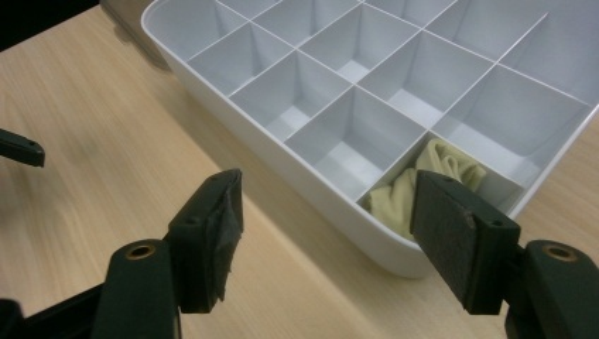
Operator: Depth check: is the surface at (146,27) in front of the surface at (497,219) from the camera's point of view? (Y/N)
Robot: N
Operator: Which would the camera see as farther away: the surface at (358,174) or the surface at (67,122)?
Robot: My answer is the surface at (67,122).
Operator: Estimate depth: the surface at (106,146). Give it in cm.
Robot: 29.2 centimeters.
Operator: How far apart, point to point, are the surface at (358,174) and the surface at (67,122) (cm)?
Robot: Looks like 30.1 centimeters.
